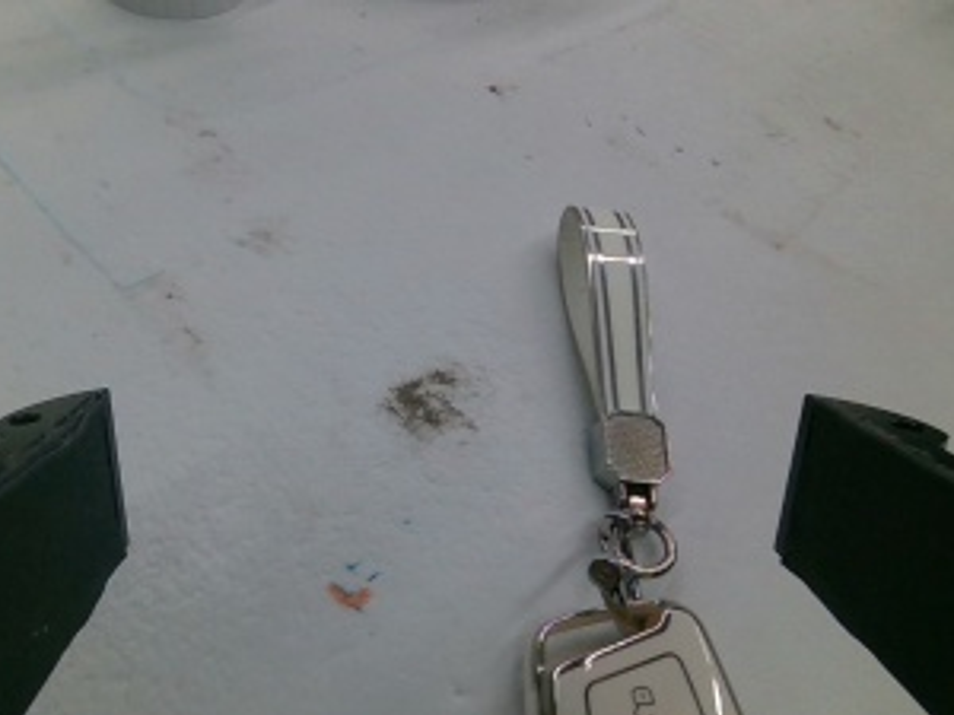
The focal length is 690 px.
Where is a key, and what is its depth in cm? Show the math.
Location: (631, 703)
Opposite edges: (529, 681), (726, 681)
Apparent span = 726 - 529 = 197 px
Actual span ≈ 3.6 cm
Distance from the camera = focal length * actual span / apparent span = 690 * 3.6 / 197 = 12.6 cm
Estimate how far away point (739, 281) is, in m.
0.221
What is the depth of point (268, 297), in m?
0.193
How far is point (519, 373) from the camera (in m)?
0.187
